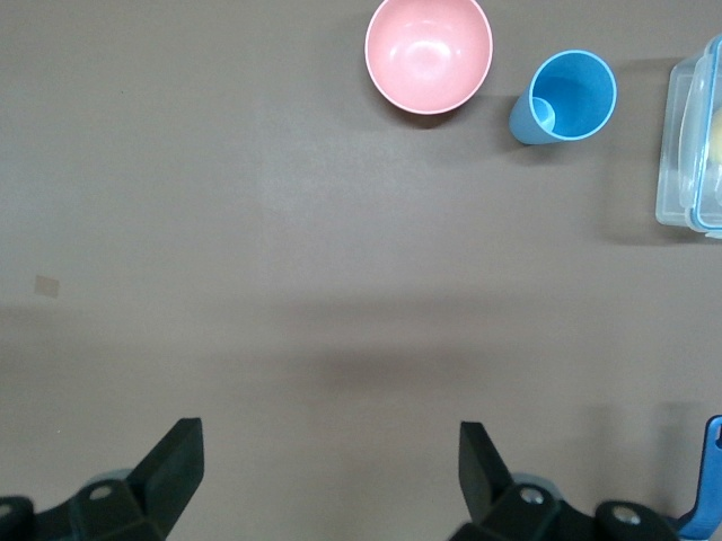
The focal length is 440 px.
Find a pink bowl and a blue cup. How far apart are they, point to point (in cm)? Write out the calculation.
Pink bowl: at (430, 47), depth ≈ 50.0 cm
Blue cup: at (568, 102), depth ≈ 48.1 cm
Offset across the image ≈ 16.5 cm
Depth offset = 50.0 - 48.1 = 1.9 cm
Total distance = sqrt(offset across the image^2 + depth offset^2) = sqrt(16.5^2 + 1.9^2) = 16.6 cm
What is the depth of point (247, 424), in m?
0.568
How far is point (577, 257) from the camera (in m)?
0.537
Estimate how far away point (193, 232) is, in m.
0.540
